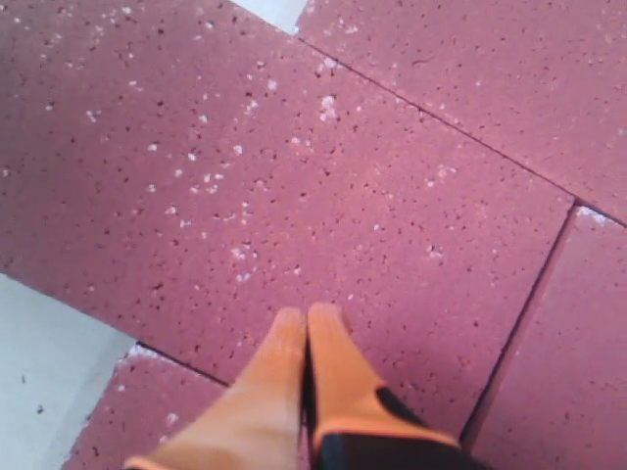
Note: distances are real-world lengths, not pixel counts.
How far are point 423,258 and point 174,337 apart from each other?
91mm

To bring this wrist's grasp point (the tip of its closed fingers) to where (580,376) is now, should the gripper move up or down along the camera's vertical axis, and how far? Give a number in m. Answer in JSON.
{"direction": "down", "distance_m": 0.028}

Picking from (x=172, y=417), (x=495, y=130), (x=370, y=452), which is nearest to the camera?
(x=370, y=452)

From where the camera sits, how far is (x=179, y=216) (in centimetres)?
16.5

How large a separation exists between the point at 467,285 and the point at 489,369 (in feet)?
0.103

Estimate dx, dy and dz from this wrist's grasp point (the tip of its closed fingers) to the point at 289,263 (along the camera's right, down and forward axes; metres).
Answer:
(-0.007, -0.015, 0.049)

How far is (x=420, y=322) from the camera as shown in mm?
175

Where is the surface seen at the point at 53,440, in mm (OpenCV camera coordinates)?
(-108, 94, 203)

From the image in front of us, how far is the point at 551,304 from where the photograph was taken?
0.594ft

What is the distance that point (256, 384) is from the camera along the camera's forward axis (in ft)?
0.265

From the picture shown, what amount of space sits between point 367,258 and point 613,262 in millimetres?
95

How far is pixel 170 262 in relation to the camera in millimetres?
164

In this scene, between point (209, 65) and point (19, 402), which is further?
point (19, 402)

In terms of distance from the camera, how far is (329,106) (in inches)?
6.80

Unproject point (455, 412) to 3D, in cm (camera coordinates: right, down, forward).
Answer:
(5.1, 7.1, 17.5)

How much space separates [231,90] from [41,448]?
168 millimetres

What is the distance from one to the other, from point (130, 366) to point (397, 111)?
0.127m

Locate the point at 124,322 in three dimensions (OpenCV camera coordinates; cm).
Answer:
(-6.2, 3.6, 16.1)

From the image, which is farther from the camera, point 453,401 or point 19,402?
point 19,402

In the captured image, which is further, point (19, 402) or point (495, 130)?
point (19, 402)

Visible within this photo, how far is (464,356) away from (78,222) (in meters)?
0.142

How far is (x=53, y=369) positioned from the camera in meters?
0.205

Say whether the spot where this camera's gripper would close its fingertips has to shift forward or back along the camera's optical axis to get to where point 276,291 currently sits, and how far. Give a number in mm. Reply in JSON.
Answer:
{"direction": "forward", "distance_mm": 48}

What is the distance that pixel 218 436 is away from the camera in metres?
0.065

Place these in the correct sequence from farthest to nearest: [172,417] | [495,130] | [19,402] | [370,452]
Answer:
[19,402]
[495,130]
[172,417]
[370,452]

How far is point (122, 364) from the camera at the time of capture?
16.0cm

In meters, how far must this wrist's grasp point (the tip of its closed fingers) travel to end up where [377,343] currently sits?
0.059
